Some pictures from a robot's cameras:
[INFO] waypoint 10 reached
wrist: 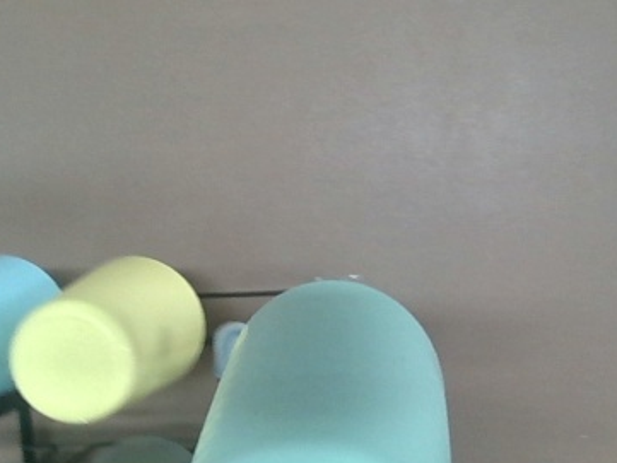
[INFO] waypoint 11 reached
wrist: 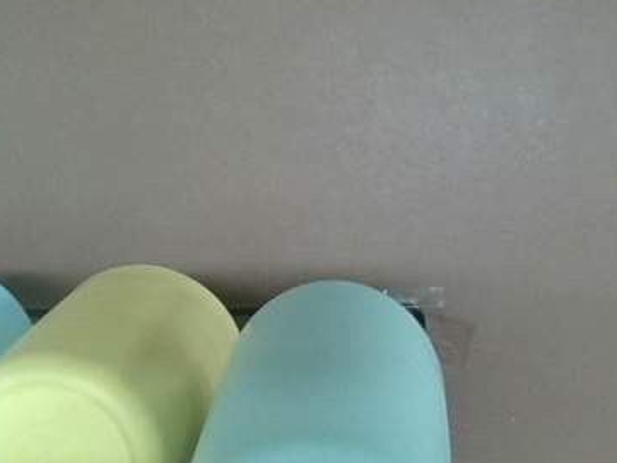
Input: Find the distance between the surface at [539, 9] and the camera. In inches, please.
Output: 12.3
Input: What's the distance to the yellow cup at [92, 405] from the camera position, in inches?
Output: 6.7
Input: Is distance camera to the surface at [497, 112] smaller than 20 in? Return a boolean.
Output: True
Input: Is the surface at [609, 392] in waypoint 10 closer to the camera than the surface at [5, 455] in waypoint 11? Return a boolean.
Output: False
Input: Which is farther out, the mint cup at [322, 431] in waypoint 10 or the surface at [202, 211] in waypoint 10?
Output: surface at [202, 211] in waypoint 10
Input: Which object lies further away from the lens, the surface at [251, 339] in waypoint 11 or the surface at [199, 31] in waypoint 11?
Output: surface at [199, 31] in waypoint 11
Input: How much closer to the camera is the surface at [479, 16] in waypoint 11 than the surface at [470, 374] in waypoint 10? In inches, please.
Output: 4.8
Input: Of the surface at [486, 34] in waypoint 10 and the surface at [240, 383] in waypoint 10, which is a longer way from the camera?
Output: surface at [486, 34] in waypoint 10
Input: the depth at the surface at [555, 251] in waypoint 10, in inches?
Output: 16.8
